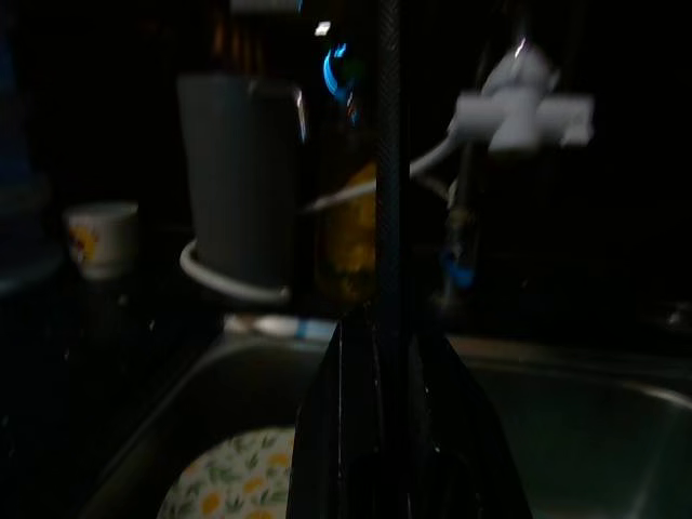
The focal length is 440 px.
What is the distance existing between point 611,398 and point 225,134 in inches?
18.23

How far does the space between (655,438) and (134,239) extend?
618 mm

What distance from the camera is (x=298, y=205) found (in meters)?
0.50

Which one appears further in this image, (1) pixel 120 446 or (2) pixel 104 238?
(2) pixel 104 238

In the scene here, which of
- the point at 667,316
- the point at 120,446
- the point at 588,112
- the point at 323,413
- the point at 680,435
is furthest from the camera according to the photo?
the point at 667,316

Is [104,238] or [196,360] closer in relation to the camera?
[196,360]

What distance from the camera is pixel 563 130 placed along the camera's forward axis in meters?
0.27

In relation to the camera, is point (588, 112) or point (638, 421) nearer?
point (588, 112)

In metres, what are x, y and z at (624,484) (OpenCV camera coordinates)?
(0.281, 0.234, 0.431)

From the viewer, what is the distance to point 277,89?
40.7 cm

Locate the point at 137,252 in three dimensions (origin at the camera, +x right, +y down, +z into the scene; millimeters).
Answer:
(-268, 1, 567)

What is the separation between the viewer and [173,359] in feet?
1.35

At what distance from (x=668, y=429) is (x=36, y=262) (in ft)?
2.32

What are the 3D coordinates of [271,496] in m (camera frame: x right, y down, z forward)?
(-0.060, 0.205, 0.361)

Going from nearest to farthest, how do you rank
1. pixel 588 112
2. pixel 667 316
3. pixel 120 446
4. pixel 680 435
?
pixel 588 112, pixel 120 446, pixel 680 435, pixel 667 316

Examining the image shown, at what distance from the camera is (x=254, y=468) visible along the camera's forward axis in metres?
0.39

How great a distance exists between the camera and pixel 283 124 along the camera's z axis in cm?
44.1

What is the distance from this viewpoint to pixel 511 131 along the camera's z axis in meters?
0.28

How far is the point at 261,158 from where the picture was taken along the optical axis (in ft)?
1.45

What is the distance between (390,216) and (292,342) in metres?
0.41

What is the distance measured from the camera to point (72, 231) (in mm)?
523

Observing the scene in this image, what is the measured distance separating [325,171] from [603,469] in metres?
0.43

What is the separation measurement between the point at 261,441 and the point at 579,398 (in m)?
0.32
